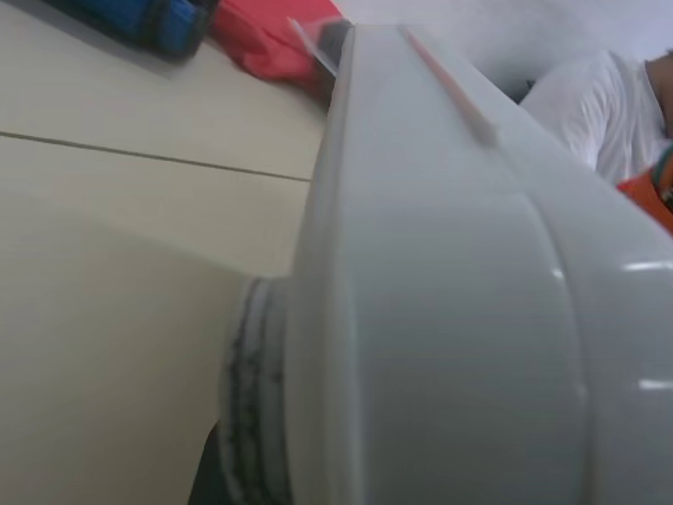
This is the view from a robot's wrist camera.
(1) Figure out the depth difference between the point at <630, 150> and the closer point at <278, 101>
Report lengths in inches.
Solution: About 19.0 inches
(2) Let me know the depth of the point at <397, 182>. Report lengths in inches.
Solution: About 2.6 inches
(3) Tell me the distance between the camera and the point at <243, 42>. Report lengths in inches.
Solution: About 19.2 inches
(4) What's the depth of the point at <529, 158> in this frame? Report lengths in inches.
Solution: About 2.8 inches
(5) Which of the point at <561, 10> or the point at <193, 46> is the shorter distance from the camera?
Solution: The point at <193, 46>
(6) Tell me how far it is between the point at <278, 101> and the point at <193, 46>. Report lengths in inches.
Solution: About 3.0 inches
